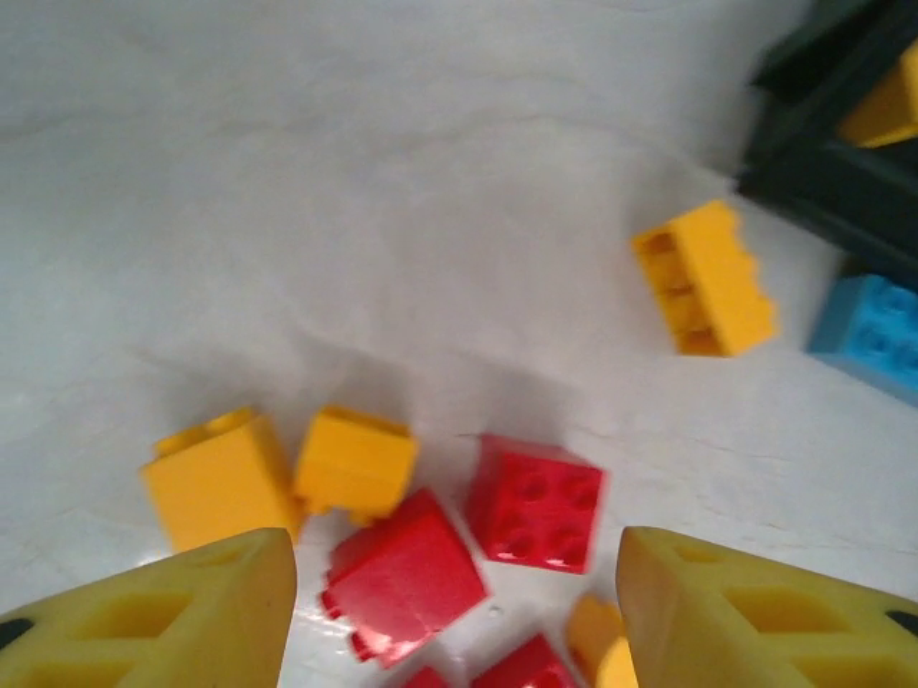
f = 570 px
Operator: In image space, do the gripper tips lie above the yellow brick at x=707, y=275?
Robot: No.
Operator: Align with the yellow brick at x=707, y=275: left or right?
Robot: To reach the yellow brick at x=707, y=275, the hand has to go right.
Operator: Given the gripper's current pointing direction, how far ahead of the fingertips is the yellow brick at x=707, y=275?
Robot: Counting only the direction the gripper points, the yellow brick at x=707, y=275 is ahead of the jaw tips by 10.0 cm.
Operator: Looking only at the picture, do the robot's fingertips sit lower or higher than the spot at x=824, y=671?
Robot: The robot's fingertips are higher in the picture.
